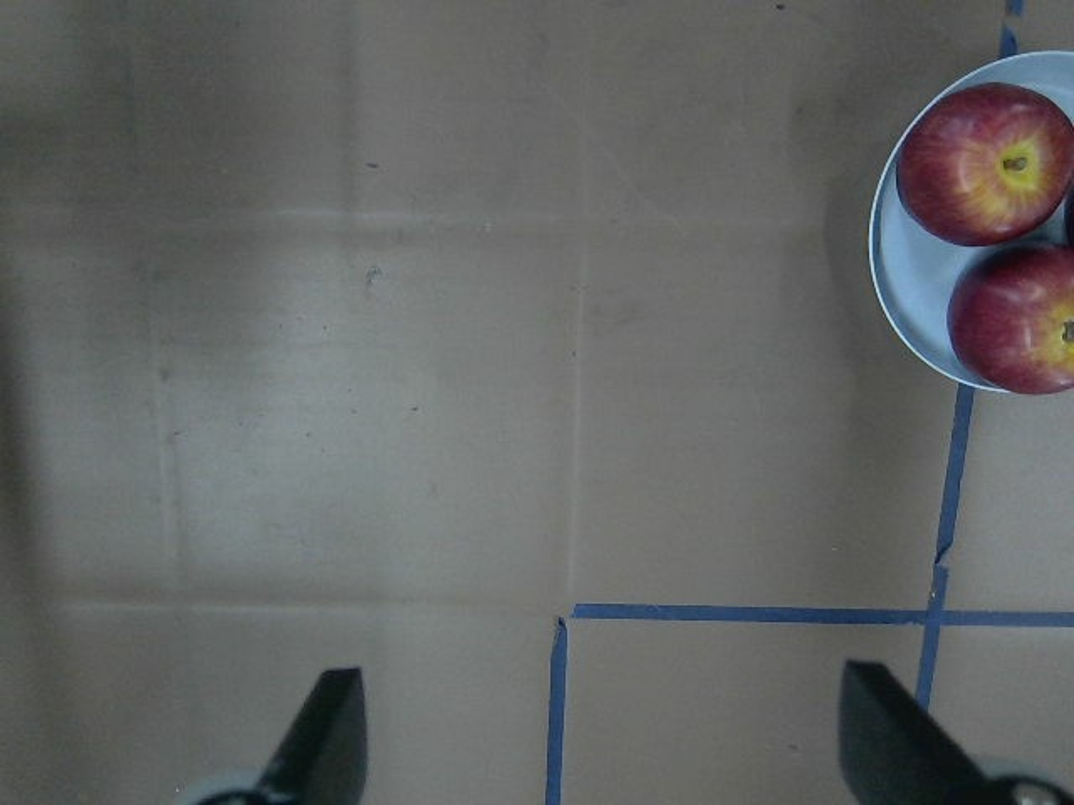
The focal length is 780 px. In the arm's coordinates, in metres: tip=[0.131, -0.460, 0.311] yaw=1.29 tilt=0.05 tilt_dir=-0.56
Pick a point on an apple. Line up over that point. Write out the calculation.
Apple: pixel (985, 160)
Going straight down, the gripper lands at: (569, 425)
Offset right in the image ≈ 0.198 m
Offset up in the image ≈ 0.139 m
Image right, in the arm's axes = (cos(yaw), sin(yaw)) = (cos(1.29), sin(1.29)) = (0.277, 0.961)
Image up, in the arm's axes = (-sin(yaw), cos(yaw)) = (-0.961, 0.277)
Move = offset right × image right + offset up × image up = 0.198 × (0.277, 0.961) + 0.139 × (-0.961, 0.277) = (-0.079, 0.229) m
Target = tip + move = (0.131, -0.460) + (-0.079, 0.229) = (0.052, -0.231) m
Distance to move = √((-0.079)² + 0.229²) = 0.242 m
Lined up before moving (within 0.02 m)? 0.242 ≥ 0.02, so no
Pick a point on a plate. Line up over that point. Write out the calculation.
Plate: pixel (918, 267)
Going straight down, the gripper lands at: (569, 425)
Offset right in the image ≈ 0.199 m
Offset up in the image ≈ 0.091 m
Image right, in the arm's axes = (cos(yaw), sin(yaw)) = (cos(1.29), sin(1.29)) = (0.277, 0.961)
Image up, in the arm's axes = (-sin(yaw), cos(yaw)) = (-0.961, 0.277)
Move = offset right × image right + offset up × image up = 0.199 × (0.277, 0.961) + 0.091 × (-0.961, 0.277) = (-0.032, 0.216) m
Target = tip + move = (0.131, -0.460) + (-0.032, 0.216) = (0.099, -0.244) m
Distance to move = √((-0.032)² + 0.216²) = 0.218 m
Lined up before moving (within 0.02 m)? 0.218 ≥ 0.02, so no
